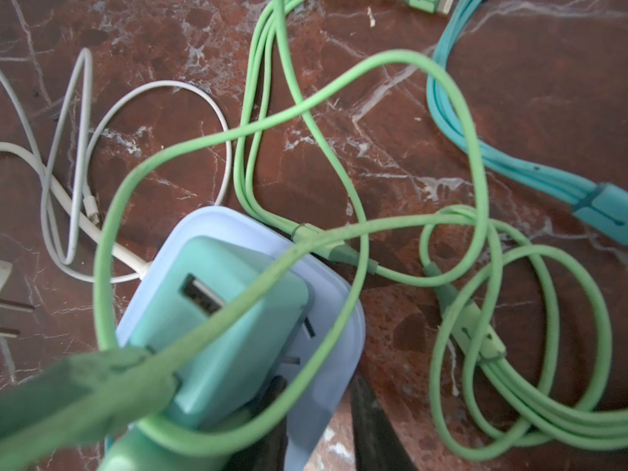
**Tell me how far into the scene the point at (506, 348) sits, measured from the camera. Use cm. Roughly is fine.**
11 cm

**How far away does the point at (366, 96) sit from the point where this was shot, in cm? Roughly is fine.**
14 cm

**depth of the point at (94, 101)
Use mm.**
189 mm

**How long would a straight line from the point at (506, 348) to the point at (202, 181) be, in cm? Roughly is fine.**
17 cm

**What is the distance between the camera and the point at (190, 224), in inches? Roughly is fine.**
5 in

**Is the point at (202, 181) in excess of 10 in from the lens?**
no

